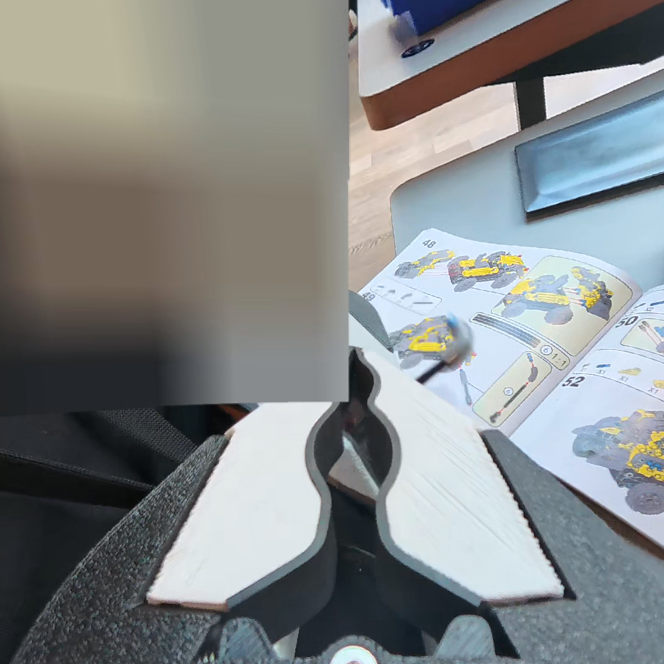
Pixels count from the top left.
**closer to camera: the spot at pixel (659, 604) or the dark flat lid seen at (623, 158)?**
Looks like the spot at pixel (659, 604).

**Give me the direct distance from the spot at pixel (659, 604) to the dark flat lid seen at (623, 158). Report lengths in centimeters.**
Straight line: 35.3 centimetres.

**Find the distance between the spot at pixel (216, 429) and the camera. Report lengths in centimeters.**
Depth: 28.3 centimetres.

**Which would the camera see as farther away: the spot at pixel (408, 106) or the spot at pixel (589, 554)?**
I think the spot at pixel (408, 106).

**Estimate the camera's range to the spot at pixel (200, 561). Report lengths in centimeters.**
Looks like 6.5 centimetres.

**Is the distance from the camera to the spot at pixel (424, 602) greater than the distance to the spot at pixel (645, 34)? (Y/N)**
N

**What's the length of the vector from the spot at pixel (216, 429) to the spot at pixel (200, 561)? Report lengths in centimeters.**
About 22.7 centimetres, straight-line.

